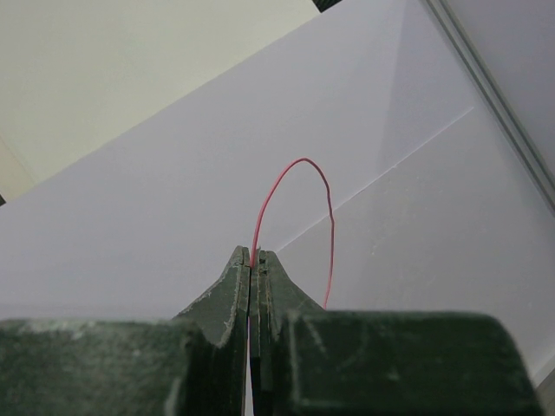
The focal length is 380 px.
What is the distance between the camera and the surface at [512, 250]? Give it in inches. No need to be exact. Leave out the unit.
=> 35
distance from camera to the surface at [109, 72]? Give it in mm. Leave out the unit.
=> 723
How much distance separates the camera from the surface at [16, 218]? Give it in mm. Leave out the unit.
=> 618
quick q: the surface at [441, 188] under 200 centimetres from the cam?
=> yes
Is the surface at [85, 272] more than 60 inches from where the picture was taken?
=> no
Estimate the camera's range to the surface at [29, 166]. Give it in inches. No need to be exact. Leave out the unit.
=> 27
